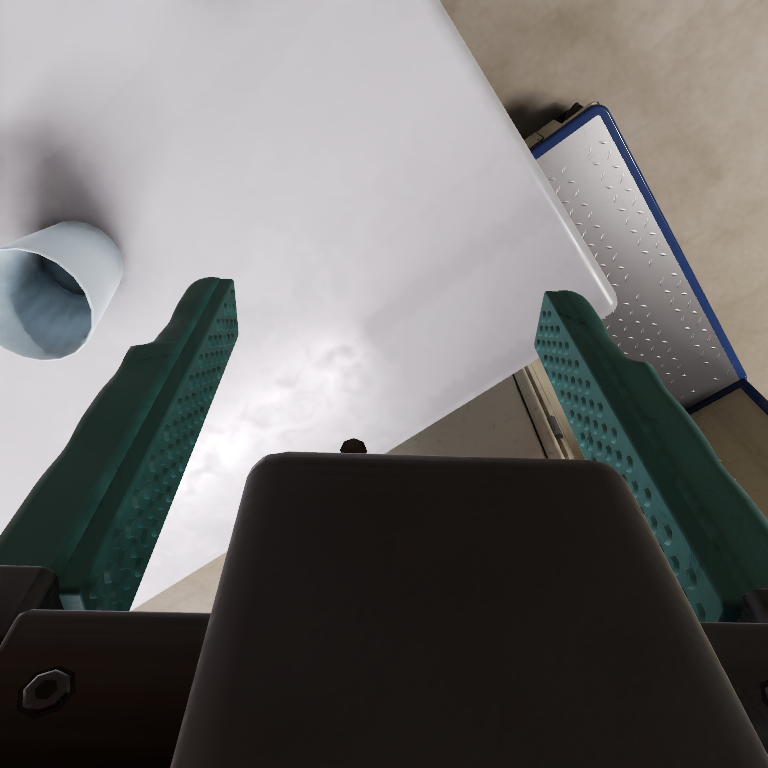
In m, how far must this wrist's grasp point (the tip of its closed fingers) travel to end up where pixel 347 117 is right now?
0.33

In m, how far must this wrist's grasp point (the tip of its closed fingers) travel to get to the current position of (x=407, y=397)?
0.41

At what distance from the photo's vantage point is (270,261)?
500 millimetres

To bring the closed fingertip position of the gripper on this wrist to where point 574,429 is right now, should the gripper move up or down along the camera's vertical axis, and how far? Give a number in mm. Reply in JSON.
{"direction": "down", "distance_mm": 29}

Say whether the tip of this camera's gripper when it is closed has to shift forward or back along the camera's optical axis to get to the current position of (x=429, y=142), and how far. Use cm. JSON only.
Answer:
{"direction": "forward", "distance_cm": 28.9}

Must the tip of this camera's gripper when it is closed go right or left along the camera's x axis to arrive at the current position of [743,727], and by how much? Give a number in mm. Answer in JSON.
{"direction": "right", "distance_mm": 18}

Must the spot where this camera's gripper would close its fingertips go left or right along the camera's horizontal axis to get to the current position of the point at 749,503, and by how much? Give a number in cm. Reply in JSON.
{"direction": "right", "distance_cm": 5.5}

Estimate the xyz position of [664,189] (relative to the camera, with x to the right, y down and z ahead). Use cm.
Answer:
(62.9, -43.6, 139.4)

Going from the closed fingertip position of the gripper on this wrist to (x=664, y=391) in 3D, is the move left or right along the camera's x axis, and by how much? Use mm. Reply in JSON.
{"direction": "right", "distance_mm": 54}

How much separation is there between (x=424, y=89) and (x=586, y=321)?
349 mm

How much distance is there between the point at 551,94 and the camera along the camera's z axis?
4.223 feet

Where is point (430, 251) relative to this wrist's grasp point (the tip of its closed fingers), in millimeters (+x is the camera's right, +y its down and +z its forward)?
(36, -87, 332)

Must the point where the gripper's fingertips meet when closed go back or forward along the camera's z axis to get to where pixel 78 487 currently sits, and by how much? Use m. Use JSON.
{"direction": "back", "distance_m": 0.076}

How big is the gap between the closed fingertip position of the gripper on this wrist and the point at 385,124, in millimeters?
329

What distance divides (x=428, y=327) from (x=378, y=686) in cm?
50.7

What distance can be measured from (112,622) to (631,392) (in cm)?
9.8

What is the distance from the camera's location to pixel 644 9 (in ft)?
3.98

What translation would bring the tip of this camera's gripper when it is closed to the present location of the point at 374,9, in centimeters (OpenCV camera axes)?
(-0.8, -22.9, 24.5)

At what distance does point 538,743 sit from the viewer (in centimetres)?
3.2

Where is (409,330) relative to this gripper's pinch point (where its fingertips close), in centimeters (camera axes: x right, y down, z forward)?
(2.1, -2.7, 36.8)
